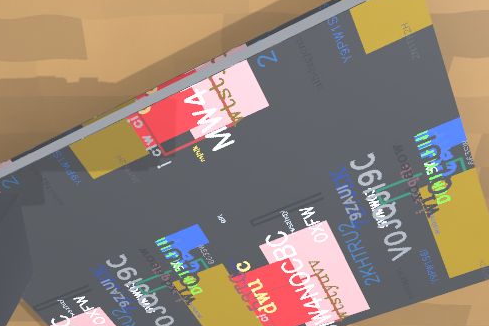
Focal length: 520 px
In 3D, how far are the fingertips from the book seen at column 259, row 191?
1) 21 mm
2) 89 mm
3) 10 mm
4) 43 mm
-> 2) 89 mm
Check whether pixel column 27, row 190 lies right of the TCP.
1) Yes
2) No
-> 2) No
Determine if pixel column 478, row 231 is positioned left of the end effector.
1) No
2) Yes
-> 1) No
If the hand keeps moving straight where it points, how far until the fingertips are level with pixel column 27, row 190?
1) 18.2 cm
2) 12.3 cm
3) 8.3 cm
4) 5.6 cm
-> 3) 8.3 cm
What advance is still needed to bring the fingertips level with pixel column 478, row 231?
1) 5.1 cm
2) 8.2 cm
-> 2) 8.2 cm
